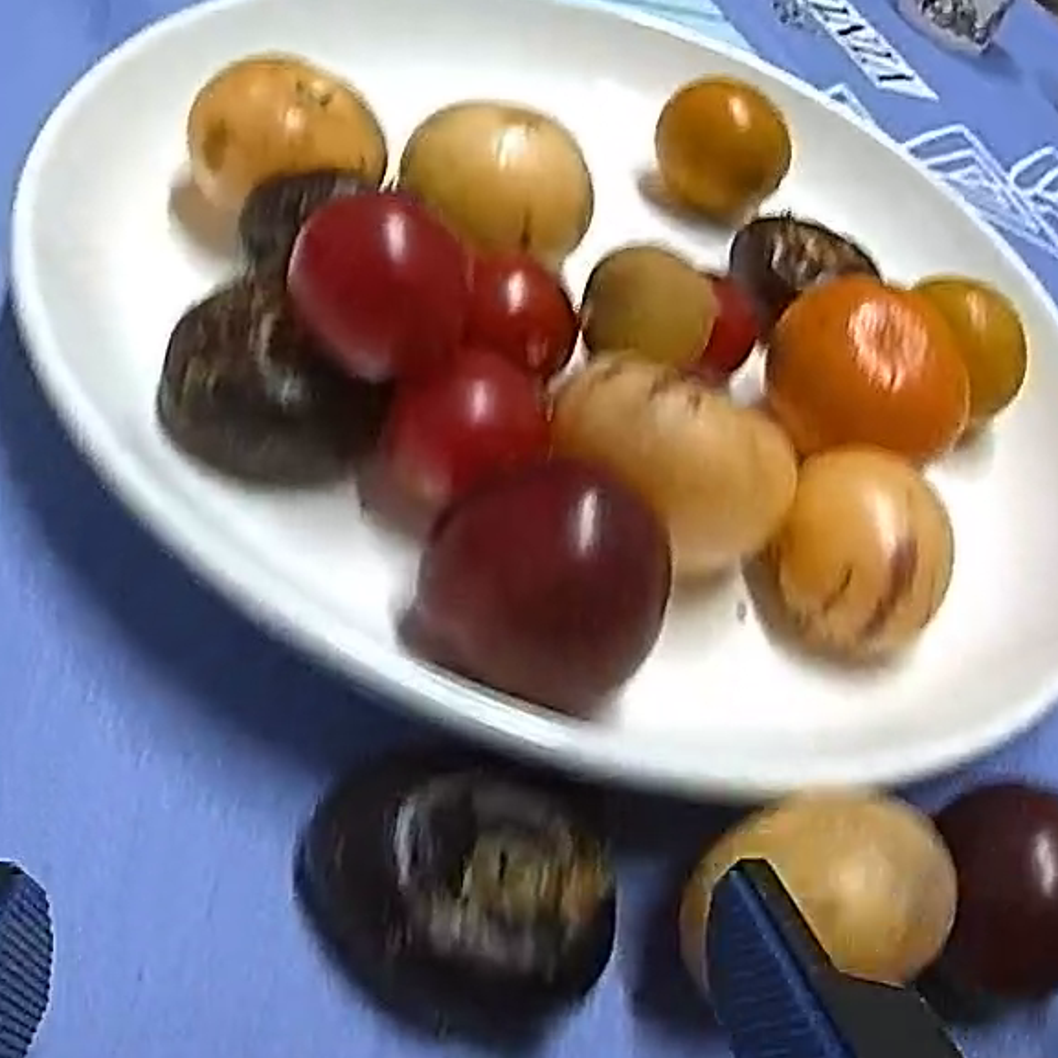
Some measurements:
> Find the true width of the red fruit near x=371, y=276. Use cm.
3.0 cm
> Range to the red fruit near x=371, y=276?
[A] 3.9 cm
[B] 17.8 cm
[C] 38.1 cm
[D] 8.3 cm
B
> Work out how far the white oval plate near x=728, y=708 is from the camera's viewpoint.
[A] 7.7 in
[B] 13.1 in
A
